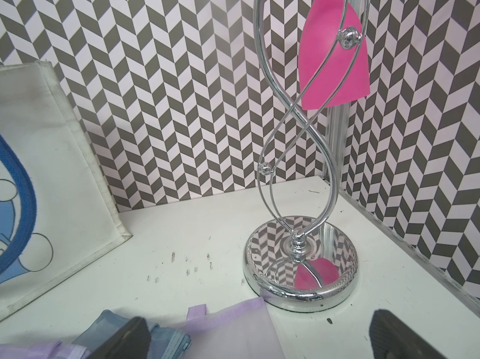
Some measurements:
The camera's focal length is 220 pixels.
**Question:** How far left or right should I steer the arm to line up with the lilac pouch at pixel (234, 344) (meters)? Use signs: + is right.
**Answer:** -0.013

**Question:** How far in front of the tool tip does the lilac pouch at pixel (234, 344) sit along the tool axis, ignoring sideways offset (meters)?
**Answer:** 0.067

